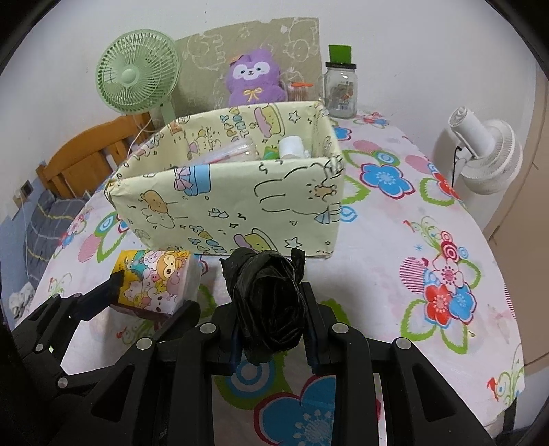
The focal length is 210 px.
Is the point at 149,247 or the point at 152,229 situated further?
the point at 149,247

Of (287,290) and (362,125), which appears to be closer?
(287,290)

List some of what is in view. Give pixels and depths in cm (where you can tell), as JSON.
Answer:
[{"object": "box", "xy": [240, 209], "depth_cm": 14.3}, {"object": "white fan", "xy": [487, 154]}, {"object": "flowered tablecloth", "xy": [411, 240], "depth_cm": 18.5}, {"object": "clear packet", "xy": [229, 151]}, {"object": "white roll", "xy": [291, 147], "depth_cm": 20.1}, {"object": "crumpled black plastic bag", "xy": [267, 298], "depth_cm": 8.4}]

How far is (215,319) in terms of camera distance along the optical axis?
0.283 feet

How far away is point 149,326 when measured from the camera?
0.16 metres

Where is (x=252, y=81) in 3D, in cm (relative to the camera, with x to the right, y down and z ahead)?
(-4.8, -35.9, 39.7)

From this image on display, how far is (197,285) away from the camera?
148 mm

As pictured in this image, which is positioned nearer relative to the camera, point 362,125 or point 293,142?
point 293,142

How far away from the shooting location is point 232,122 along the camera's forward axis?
233 mm

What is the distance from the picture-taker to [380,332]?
0.14 m

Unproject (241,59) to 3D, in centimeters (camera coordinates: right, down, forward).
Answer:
(-8.2, -45.1, 40.1)

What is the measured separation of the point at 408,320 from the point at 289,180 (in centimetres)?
14.3

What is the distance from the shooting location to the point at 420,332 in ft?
0.41

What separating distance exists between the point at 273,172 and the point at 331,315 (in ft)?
0.27

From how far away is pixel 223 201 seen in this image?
0.14 metres

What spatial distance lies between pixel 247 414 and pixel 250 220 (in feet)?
0.47

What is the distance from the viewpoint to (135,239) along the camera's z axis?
233mm

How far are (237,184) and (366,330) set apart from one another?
140 mm
